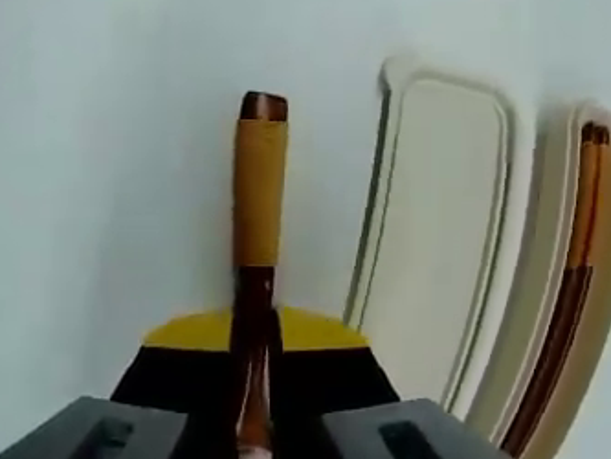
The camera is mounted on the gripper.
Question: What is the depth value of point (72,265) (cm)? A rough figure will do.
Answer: about 12cm

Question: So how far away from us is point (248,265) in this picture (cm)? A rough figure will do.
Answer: about 11cm

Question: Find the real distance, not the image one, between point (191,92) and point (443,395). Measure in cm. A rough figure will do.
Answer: about 15cm

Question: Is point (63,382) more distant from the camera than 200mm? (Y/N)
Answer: N

